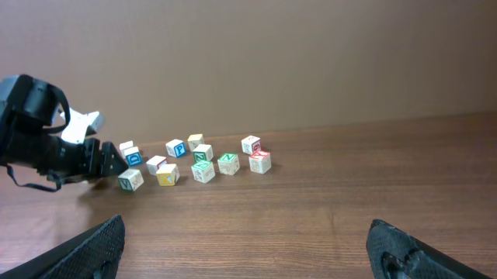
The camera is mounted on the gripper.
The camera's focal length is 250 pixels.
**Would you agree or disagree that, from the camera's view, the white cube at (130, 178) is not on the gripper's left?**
disagree

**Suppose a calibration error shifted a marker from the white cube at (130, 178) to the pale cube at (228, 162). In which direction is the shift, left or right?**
right

